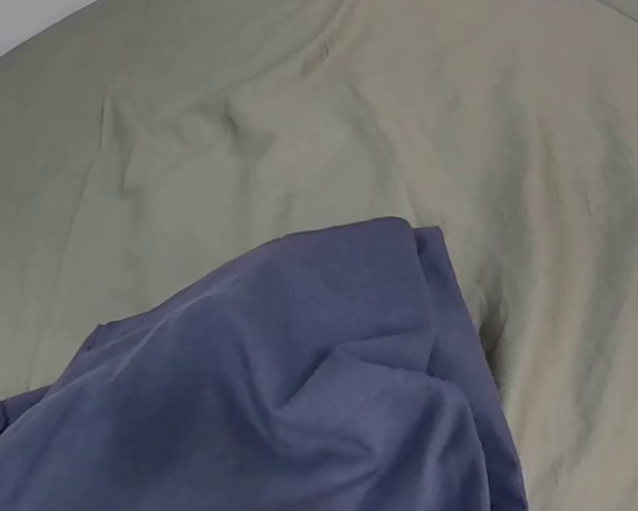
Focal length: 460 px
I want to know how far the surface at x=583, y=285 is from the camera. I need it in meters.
Somewhere near 0.203 m.
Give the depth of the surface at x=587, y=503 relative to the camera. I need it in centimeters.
Approximately 14.1 cm.
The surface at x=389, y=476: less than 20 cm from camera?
Yes
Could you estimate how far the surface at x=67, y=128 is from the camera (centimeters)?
About 41.2 cm.
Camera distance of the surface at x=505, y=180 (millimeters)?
I'd estimate 257 mm.
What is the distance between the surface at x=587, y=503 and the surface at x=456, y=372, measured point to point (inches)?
approx 3.1 in
